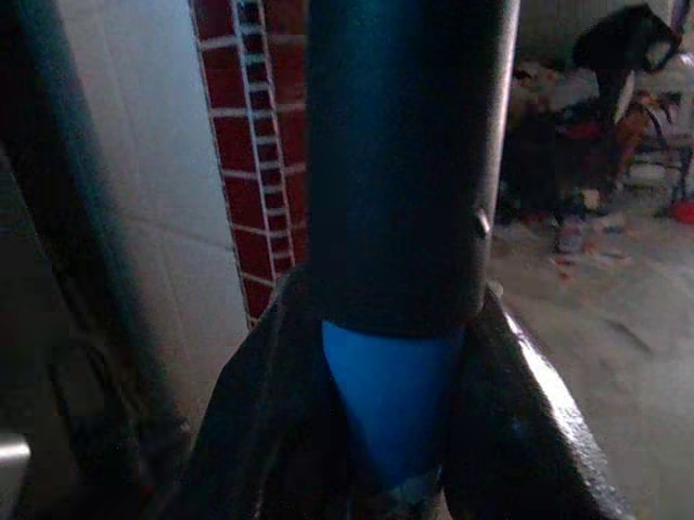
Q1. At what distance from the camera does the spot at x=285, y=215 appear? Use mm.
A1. 352 mm

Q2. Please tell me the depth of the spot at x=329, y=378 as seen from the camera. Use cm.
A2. 6.0 cm

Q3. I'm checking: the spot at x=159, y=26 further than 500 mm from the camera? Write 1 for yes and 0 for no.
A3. 0

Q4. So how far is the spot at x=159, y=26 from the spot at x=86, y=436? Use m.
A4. 0.557 m

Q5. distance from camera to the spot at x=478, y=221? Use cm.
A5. 5.7 cm

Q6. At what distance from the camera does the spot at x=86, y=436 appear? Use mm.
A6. 612 mm

